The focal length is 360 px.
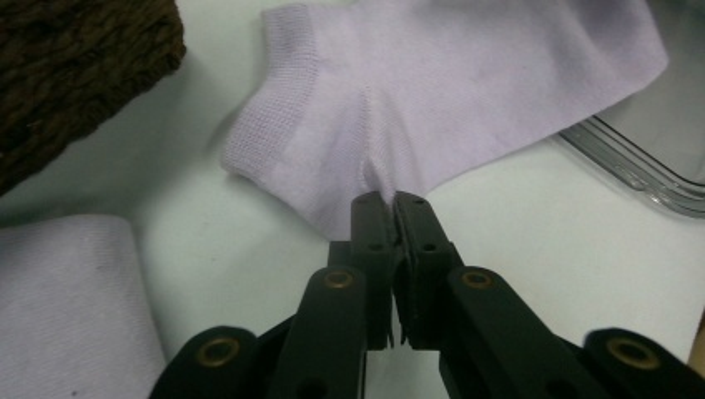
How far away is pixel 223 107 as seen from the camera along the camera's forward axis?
0.396 feet

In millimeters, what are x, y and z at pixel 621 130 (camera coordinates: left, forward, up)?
(-108, 144, 28)

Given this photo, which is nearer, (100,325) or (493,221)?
(100,325)

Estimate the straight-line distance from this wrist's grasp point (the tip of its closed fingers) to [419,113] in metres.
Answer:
0.037

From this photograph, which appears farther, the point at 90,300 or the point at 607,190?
the point at 607,190

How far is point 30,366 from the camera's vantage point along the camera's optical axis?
0.247 ft

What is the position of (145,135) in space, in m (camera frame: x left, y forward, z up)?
(0.065, 0.112, 0.020)

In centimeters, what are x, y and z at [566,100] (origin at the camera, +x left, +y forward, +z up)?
(-7.6, 12.8, 3.5)

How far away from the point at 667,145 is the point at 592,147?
0.036 m

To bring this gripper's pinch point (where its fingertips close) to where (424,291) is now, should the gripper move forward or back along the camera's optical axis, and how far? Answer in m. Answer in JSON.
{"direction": "back", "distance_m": 0.042}

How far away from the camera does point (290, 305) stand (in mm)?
103

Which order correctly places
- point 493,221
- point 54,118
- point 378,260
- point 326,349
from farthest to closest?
point 493,221
point 54,118
point 378,260
point 326,349

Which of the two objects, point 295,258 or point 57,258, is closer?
point 57,258

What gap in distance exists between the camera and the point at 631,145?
14.1 centimetres

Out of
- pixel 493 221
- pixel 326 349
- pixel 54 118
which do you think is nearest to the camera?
pixel 326 349

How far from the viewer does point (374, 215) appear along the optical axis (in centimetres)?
8.7

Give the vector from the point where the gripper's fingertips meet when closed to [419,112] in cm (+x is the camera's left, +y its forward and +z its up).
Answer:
(-1.2, 0.3, 3.6)

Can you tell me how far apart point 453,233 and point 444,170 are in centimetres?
2.1

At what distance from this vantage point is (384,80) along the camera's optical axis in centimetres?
11.7

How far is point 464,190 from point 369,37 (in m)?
0.062

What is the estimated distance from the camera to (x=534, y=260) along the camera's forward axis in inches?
4.76

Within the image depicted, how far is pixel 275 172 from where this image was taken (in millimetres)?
96

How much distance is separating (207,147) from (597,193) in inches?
5.54

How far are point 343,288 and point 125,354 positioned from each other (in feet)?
0.183

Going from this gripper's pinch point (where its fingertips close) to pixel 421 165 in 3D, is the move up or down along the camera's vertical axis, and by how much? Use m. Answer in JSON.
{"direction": "up", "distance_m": 0.018}

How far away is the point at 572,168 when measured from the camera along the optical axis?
13.6 centimetres

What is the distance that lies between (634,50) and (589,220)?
64 millimetres
